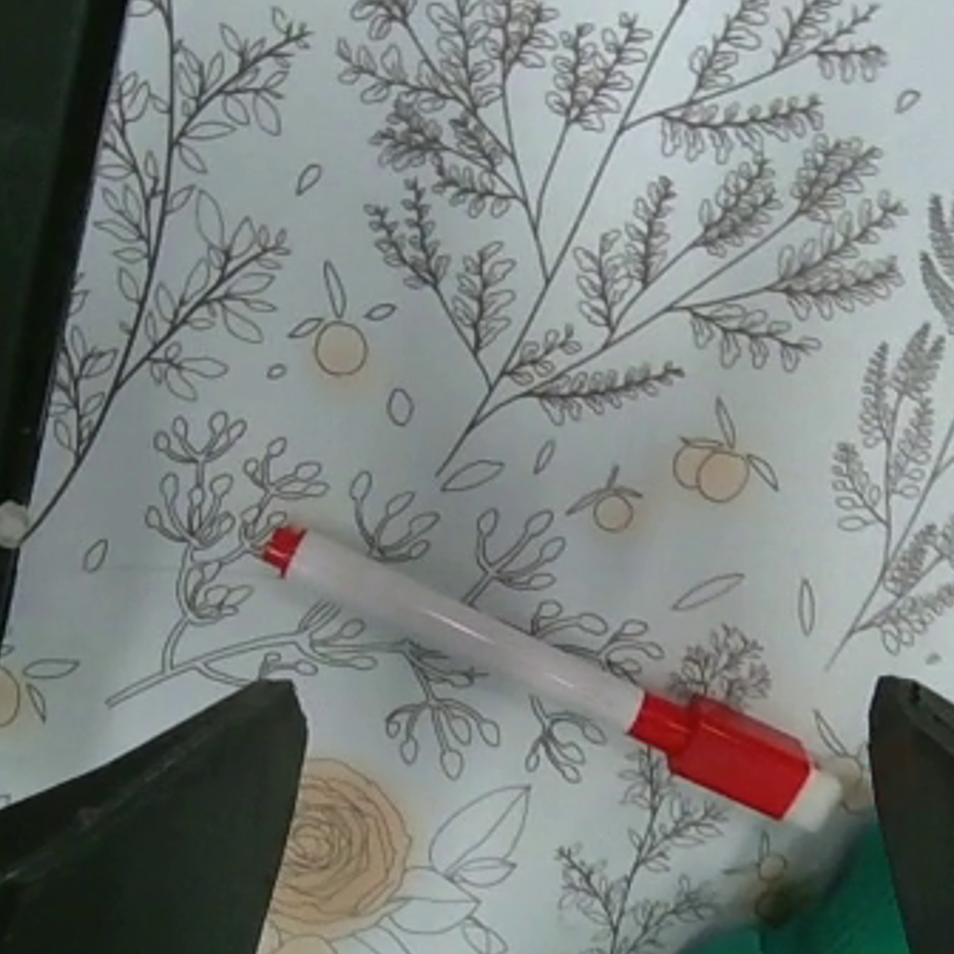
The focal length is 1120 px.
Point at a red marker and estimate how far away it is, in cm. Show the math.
Pixel: (714, 745)
Edges: (273, 535), (837, 804)
Size in the image = sqrt((837 - 273)**2 + (804 - 535)**2) = 625 px
True size ~ 11.8 cm
Depth = focal length * true size / size in the image = 1120 * 11.8 / 625 = 21.1 cm
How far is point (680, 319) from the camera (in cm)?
19.0
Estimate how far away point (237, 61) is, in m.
0.176
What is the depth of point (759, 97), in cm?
18.0
